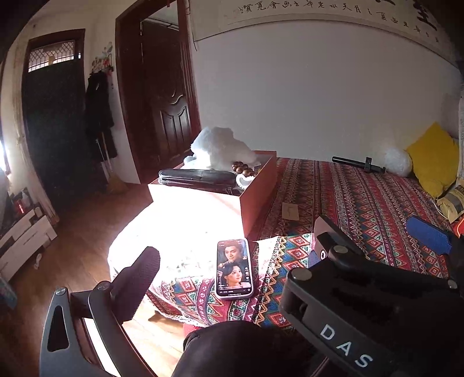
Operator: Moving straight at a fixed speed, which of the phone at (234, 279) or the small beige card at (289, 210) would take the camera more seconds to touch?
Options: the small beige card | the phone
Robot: the small beige card
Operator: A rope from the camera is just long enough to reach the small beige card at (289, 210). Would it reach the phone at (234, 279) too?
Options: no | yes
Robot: yes
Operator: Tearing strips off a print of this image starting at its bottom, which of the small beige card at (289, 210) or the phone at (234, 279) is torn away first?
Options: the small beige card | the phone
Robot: the phone
